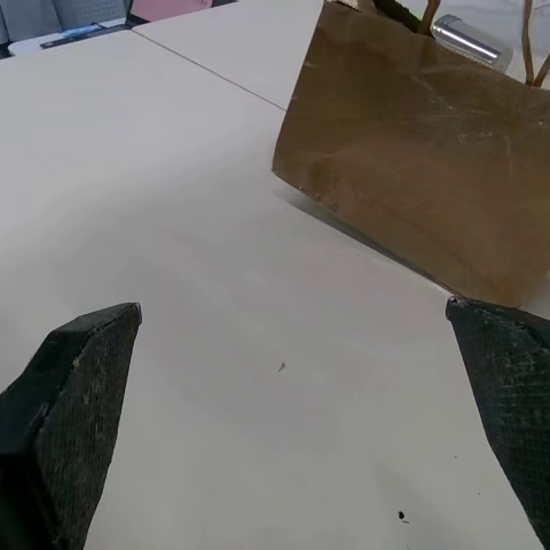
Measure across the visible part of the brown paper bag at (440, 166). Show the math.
Actual size ≈ 12.6 cm
Endpoints: (401, 258), (485, 66)
Size in pixels = √((485 − 401)² + (258 − 66)²) = 210 px
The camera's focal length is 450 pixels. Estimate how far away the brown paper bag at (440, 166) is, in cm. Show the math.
Distance = focal length × actual size / size in pixels = 450 × 12.6 / 210 = 27.0 cm
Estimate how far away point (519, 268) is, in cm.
26.8
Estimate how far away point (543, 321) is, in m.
0.079
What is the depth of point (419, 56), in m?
0.264
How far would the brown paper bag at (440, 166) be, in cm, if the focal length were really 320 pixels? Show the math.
Distance = focal length × actual size / size in pixels = 320 × 12.6 / 210 = 19.2 cm
